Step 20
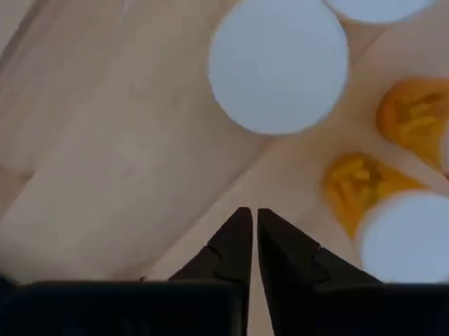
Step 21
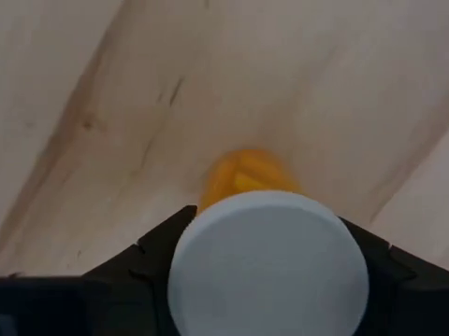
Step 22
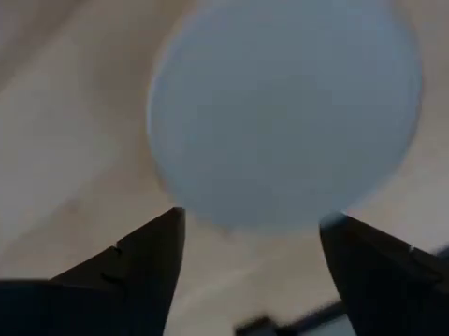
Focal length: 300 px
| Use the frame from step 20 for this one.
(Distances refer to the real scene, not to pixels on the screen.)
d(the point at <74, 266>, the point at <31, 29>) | 13 cm |
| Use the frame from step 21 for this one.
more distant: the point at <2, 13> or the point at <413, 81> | The point at <413, 81> |
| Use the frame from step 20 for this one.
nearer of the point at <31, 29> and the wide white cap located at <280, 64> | The wide white cap located at <280, 64> |
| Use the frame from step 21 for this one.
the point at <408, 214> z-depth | 13 cm |
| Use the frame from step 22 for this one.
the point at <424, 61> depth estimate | 11 cm |
